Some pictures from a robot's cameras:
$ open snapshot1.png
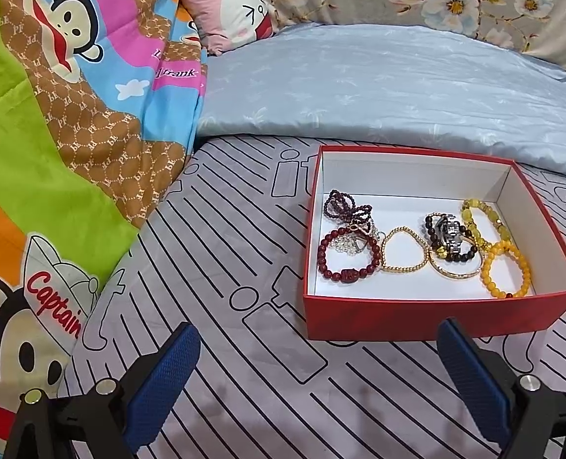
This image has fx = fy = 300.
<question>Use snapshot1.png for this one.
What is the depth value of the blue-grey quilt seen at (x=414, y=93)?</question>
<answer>That's 0.474 m.</answer>
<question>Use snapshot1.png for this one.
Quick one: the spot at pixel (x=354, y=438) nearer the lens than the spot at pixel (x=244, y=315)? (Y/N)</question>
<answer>Y</answer>
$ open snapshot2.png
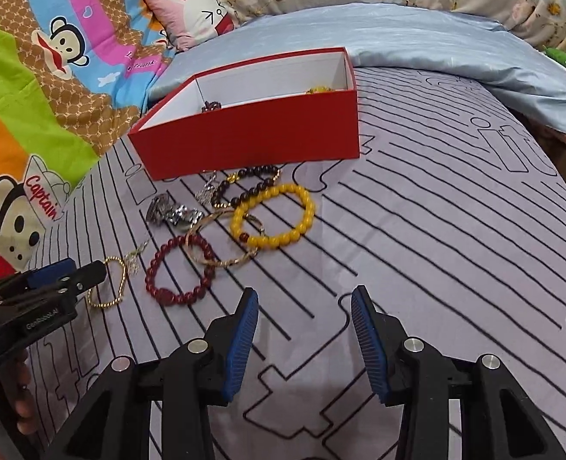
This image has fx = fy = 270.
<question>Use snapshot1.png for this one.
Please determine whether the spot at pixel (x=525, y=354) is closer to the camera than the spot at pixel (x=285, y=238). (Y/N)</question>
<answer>Y</answer>
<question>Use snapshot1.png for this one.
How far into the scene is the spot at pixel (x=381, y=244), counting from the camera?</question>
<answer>Maybe 0.282 m.</answer>
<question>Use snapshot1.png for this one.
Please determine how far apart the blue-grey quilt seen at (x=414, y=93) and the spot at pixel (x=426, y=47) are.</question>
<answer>Best guess: 0.475 m.</answer>
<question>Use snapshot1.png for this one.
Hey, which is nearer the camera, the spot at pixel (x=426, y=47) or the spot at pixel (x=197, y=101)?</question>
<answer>The nearer one is the spot at pixel (x=197, y=101).</answer>
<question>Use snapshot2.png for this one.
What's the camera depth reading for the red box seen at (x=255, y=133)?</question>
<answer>It's 0.220 m away.</answer>
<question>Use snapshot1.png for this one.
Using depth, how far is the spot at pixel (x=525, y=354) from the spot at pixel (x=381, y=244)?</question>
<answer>Best guess: 0.177 m.</answer>
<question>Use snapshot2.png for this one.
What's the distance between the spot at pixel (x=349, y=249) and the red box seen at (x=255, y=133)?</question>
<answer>I'd say 0.127 m.</answer>
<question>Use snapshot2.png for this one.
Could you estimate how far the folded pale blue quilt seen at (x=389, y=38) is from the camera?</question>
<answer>0.434 m, roughly.</answer>
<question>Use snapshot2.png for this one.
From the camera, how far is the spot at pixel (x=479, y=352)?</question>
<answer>That's 0.106 m.</answer>
